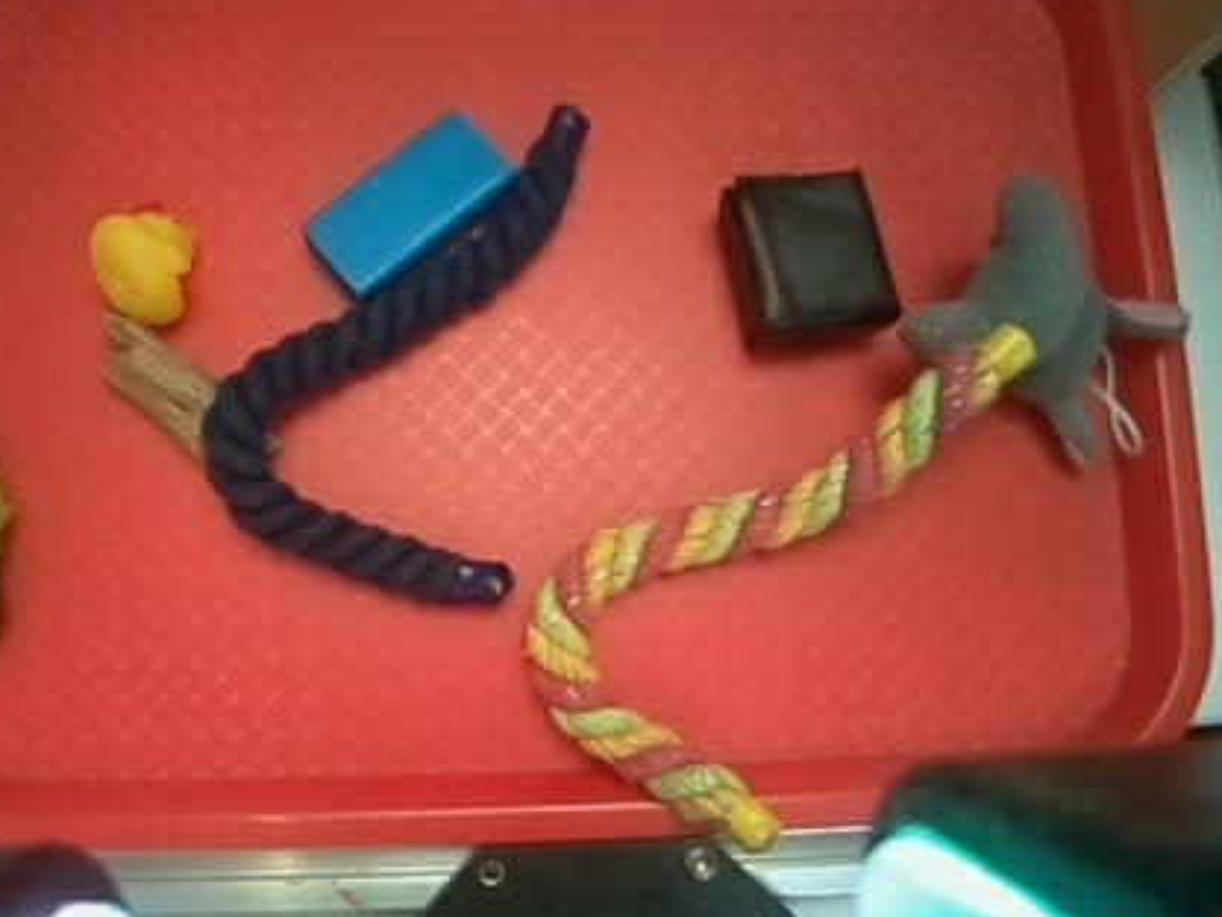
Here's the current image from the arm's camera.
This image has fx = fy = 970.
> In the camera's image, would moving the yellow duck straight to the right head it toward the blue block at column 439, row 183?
yes
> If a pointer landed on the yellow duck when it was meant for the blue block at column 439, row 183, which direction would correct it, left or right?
right
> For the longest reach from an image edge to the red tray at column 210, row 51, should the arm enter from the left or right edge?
right
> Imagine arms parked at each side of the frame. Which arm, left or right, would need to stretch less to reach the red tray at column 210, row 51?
left
